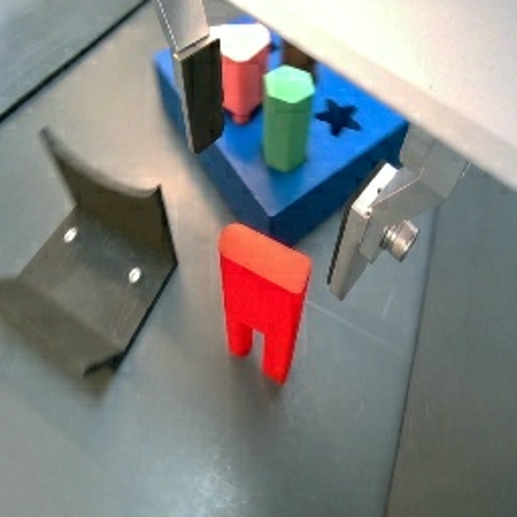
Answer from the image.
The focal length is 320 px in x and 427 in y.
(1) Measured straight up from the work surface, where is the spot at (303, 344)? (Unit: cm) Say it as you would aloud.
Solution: zero centimetres
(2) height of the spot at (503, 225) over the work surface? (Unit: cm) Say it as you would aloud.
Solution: five centimetres
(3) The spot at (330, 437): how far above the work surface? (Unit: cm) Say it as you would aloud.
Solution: zero centimetres
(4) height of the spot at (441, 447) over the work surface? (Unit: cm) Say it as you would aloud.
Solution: three centimetres
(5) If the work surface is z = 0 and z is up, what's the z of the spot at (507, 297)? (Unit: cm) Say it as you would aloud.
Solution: five centimetres
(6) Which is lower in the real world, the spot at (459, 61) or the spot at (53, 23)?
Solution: the spot at (53, 23)
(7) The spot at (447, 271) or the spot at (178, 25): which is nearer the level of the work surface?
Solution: the spot at (447, 271)
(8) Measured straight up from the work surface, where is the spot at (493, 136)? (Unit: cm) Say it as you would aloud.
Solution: twenty centimetres
